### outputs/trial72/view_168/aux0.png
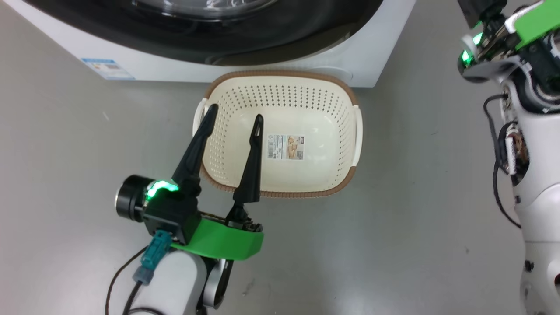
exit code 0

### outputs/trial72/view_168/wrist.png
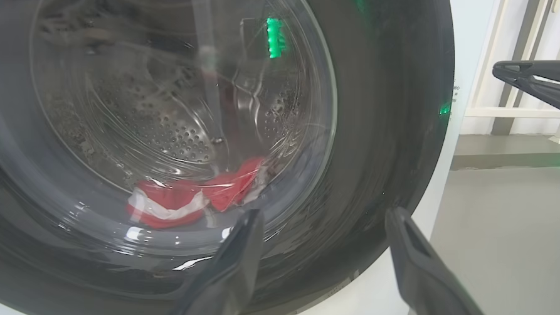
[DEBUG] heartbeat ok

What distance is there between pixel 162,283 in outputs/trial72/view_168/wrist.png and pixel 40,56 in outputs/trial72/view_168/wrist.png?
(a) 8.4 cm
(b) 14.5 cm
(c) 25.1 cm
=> (c) 25.1 cm
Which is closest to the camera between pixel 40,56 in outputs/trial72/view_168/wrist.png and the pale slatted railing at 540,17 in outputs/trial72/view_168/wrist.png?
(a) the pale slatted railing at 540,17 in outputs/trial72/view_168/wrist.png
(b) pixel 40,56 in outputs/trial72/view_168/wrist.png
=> (b) pixel 40,56 in outputs/trial72/view_168/wrist.png
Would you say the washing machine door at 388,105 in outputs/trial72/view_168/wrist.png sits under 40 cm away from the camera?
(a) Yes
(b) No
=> (a) Yes
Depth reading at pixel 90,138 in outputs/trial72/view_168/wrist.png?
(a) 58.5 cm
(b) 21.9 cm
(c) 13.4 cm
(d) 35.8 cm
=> (d) 35.8 cm
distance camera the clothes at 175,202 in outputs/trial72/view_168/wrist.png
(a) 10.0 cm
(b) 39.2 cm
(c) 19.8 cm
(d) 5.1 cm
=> (b) 39.2 cm
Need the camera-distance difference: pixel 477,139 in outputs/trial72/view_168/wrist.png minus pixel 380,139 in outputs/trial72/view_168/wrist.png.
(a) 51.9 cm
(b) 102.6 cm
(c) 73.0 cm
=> (b) 102.6 cm
